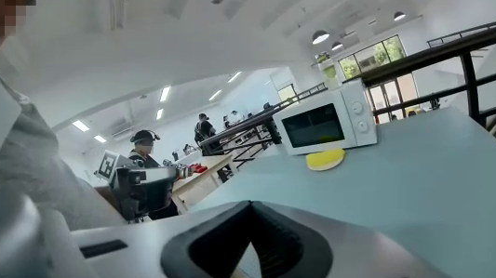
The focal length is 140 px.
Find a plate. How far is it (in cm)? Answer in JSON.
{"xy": [325, 159], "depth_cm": 52.1}
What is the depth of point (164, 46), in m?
2.05
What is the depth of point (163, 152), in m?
5.04
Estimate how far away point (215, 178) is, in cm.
245.7
